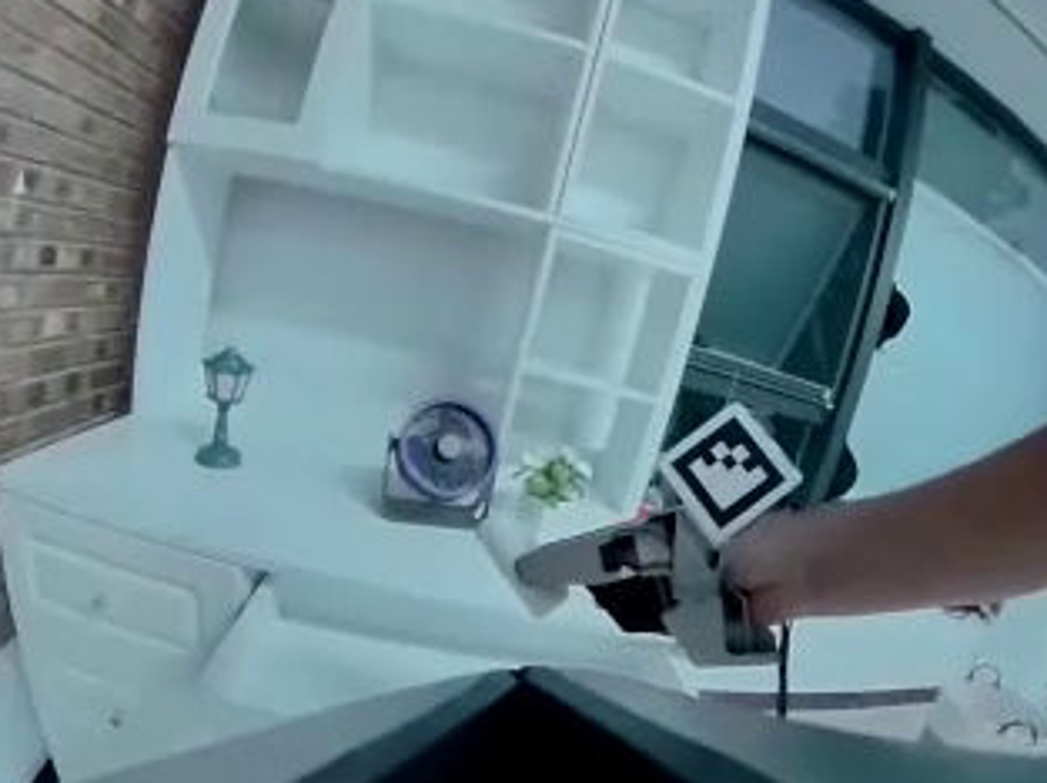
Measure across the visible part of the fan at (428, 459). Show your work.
Physical span ≈ 15.7 cm
Edges: (390, 455), (493, 468)
Span in the image = sqrt((493 - 390)^2 + (468 - 455)^2) = 104 px
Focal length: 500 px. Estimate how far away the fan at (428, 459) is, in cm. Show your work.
Depth = focal length * physical span / span in the image = 500 * 15.7 / 104 = 75.5 cm
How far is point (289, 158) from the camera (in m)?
0.760
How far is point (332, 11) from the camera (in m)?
0.694
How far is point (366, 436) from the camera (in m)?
1.040
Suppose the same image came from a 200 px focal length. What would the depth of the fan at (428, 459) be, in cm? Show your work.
Depth = focal length * physical span / span in the image = 200 * 15.7 / 104 = 30.2 cm
